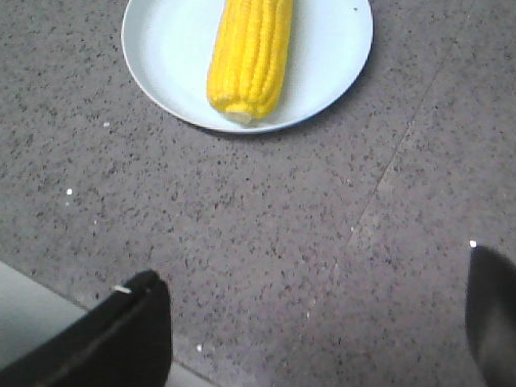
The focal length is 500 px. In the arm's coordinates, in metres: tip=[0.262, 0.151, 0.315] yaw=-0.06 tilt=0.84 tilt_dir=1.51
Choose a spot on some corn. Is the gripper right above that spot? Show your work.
Corn: at (252, 25)
Spot straight below the gripper: (325, 380)
Offset right in the picture ~ -0.044 m
Offset up in the picture ~ 0.219 m
Picture right, in the arm's axes = (cos(yaw), sin(yaw)) = (cos(-0.06), sin(-0.06)) = (0.998, -0.060)
Picture up, in the arm's axes = (-sin(yaw), cos(yaw)) = (0.060, 0.998)
Move = offset right * picture right + offset up * picture up = -0.044 * (0.998, -0.060) + 0.219 * (0.060, 0.998) = (-0.031, 0.221) m
Goal = tip + move = (0.262, 0.151) + (-0.031, 0.221) = (0.231, 0.372) m
Length of the move = sqrt((-0.031)**2 + 0.221**2) = 0.223 m
Lined up (within 0.02 m)? 0.223 >= 0.02, so no
